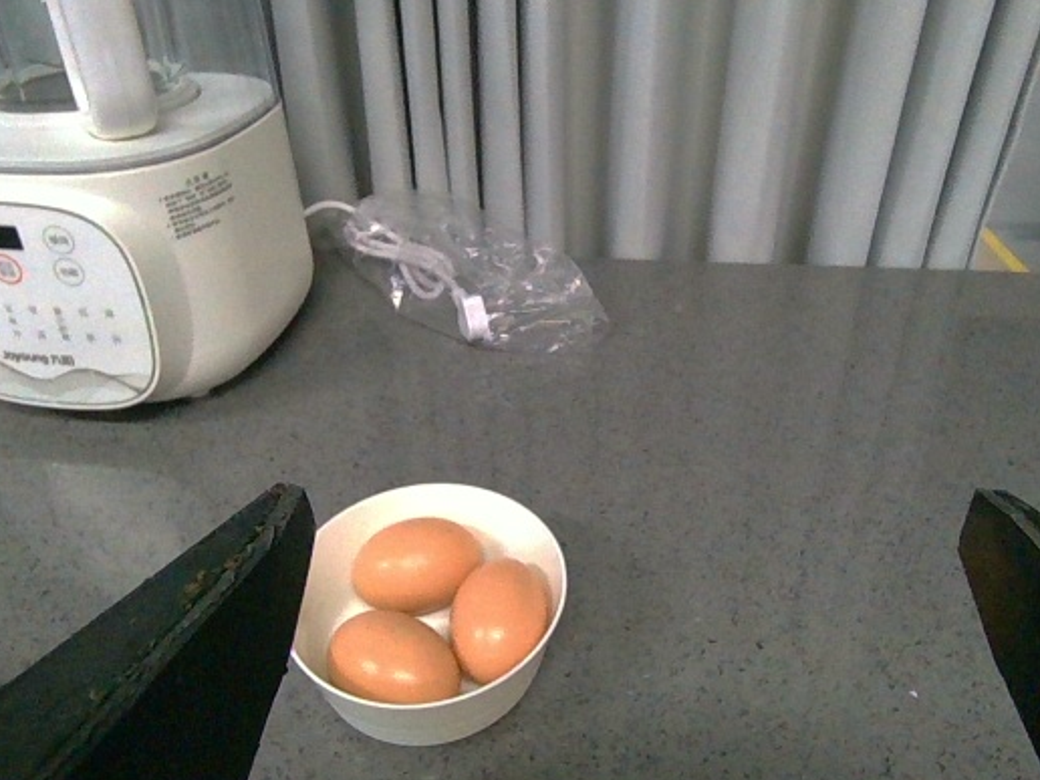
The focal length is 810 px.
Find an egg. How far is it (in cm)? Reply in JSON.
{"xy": [500, 613], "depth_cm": 33.0}
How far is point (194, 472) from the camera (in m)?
0.47
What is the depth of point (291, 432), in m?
0.50
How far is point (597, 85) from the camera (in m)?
0.69
